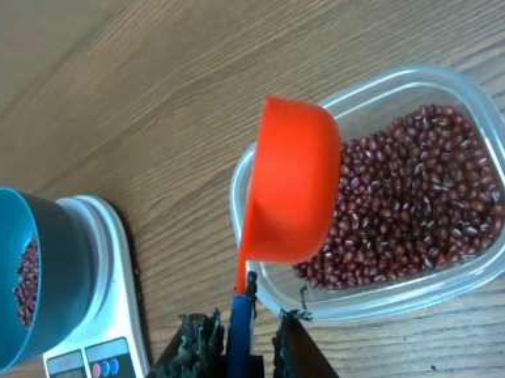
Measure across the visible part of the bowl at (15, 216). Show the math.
True span ≈ 14.1 cm
Edges: (24, 194), (24, 361)
Apparent span = 361 - 194 = 167 px
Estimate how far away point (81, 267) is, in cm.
38.5
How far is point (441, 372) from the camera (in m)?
0.258
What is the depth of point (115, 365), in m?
0.403
